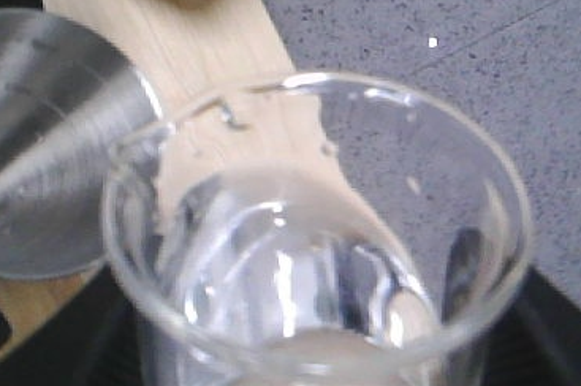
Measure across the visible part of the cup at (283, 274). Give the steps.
True size ≈ 5.0 cm
Opposite edges: (116, 274), (523, 274)
Apparent size = 523 − 116 = 407 px
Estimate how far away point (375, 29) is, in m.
0.353
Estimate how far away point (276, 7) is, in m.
0.329
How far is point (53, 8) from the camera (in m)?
0.262
